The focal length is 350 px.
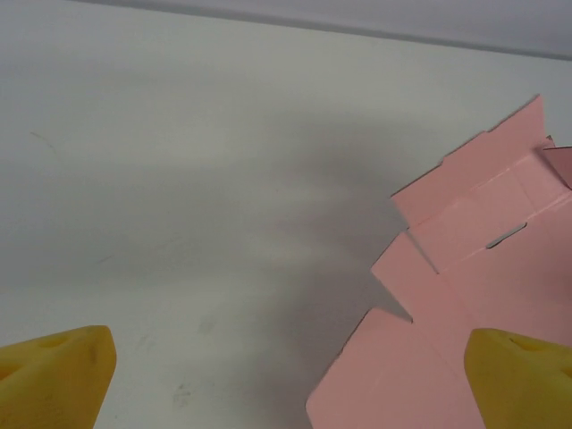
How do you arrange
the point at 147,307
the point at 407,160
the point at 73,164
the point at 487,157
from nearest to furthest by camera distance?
the point at 487,157 < the point at 147,307 < the point at 73,164 < the point at 407,160

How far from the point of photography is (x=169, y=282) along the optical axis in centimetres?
29.0

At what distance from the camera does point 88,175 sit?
1.043 ft

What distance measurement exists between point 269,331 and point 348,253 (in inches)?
4.17

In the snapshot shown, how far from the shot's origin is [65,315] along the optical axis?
0.863ft

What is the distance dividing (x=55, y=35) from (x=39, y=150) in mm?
157

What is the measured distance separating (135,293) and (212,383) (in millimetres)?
93

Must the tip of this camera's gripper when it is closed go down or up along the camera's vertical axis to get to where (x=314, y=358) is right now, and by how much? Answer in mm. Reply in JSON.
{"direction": "down", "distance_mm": 84}

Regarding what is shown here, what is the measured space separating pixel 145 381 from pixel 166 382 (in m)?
0.015

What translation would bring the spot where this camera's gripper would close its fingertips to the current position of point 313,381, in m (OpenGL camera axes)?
(0.022, -0.099, -0.186)

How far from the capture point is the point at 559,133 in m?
0.492

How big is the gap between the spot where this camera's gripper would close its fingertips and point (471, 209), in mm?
163

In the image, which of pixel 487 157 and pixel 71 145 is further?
pixel 71 145

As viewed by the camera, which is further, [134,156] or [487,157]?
[134,156]

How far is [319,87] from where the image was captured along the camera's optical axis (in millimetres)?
433

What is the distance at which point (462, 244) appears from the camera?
21.1 centimetres

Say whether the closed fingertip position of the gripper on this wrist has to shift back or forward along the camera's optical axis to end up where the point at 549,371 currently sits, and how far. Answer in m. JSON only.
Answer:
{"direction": "back", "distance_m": 0.026}

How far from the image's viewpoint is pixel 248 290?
30.1cm

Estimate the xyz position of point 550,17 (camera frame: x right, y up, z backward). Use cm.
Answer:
(40.9, 30.2, -53.4)

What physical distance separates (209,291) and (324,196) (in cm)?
15.0

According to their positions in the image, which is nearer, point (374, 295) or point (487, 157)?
point (487, 157)

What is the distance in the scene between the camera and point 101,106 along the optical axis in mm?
355

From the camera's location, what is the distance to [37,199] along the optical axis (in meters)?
0.298

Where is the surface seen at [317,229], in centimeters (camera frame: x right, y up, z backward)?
(3.4, -1.4, -34.2)

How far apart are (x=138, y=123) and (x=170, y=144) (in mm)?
41

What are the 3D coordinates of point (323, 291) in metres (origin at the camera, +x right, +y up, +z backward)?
(0.036, -0.069, -0.314)

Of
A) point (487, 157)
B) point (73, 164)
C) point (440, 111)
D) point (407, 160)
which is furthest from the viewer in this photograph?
point (440, 111)
